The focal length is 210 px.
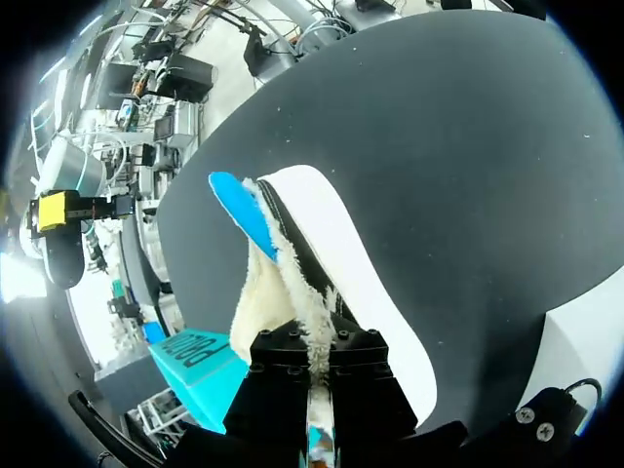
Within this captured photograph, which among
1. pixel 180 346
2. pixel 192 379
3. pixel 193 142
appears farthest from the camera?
pixel 193 142

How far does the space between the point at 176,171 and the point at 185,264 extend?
185.9 centimetres

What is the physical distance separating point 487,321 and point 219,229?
38.6 centimetres

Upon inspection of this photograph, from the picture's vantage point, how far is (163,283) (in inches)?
36.83

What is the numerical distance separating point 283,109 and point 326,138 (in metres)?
0.081

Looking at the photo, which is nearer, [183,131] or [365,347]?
[365,347]

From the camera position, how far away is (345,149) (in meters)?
0.192

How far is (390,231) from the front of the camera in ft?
0.604

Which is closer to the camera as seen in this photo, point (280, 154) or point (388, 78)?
point (388, 78)

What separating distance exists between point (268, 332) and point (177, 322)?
1970 mm

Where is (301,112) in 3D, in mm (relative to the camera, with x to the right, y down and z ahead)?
(-20, -150, 208)

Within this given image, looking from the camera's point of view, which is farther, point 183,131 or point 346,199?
point 183,131

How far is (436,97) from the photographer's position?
0.137 m

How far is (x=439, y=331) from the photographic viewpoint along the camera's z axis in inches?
6.72

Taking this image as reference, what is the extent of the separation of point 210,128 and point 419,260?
1.949 metres

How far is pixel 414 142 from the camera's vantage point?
0.520ft

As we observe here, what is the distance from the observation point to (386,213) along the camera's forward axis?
183 millimetres

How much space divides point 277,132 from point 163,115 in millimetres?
2040

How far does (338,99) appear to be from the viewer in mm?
185

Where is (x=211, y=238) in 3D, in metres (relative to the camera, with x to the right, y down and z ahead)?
(-0.191, -0.004, 0.331)

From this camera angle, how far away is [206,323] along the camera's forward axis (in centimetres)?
41.2

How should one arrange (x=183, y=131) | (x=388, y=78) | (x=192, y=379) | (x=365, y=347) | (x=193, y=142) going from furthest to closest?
(x=193, y=142), (x=183, y=131), (x=192, y=379), (x=388, y=78), (x=365, y=347)

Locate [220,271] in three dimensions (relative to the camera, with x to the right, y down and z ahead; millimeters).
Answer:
(-172, 55, 331)
